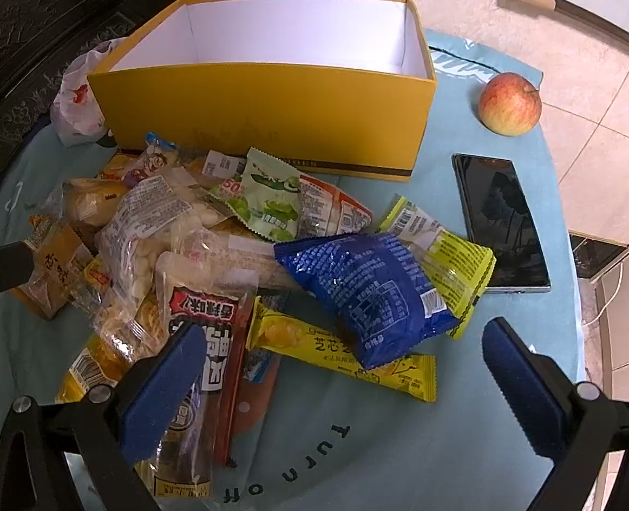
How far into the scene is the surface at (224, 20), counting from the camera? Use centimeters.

37.9 cm

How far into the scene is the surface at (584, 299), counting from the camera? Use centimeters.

98.2 cm

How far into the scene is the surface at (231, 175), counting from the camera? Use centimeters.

29.3 cm

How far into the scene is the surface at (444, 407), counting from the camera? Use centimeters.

21.5 cm

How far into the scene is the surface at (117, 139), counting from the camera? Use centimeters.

31.6 cm

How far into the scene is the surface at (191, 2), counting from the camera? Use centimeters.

35.4 cm

